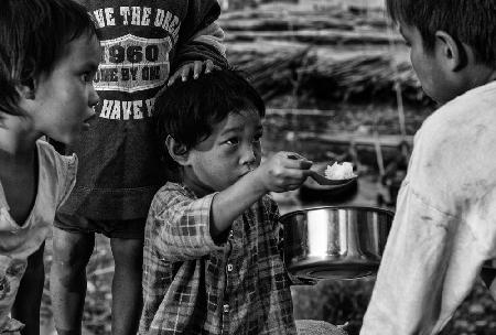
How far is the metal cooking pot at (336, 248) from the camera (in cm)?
274.2
